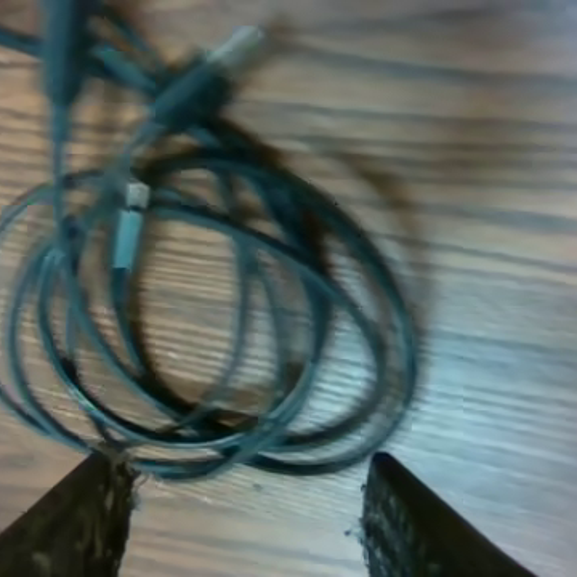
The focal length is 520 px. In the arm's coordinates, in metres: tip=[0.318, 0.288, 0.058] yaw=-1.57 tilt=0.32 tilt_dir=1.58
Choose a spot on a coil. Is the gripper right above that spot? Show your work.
Coil: pixel (194, 305)
Going straight down, the gripper lands at: (325, 316)
Offset right in the image ≈ -0.043 m
Offset up in the image ≈ -0.004 m
Image right, in the arm's axes = (cos(yaw), sin(yaw)) = (cos(-1.57), sin(-1.57)) = (0.001, -1.000)
Image up, in the arm's axes = (-sin(yaw), cos(yaw)) = (1.000, 0.001)
Move = offset right * image right + offset up * image up = -0.043 * (0.001, -1.000) + (-0.004) * (1.000, 0.001) = (-0.004, 0.043) m
Goal = tip + move = (0.318, 0.288) + (-0.004, 0.043) = (0.314, 0.331) m
Distance to move = sqrt((-0.004)^2 + 0.043^2) = 0.043 m
Lined up (within 0.02 m)? 0.043 >= 0.02, so no
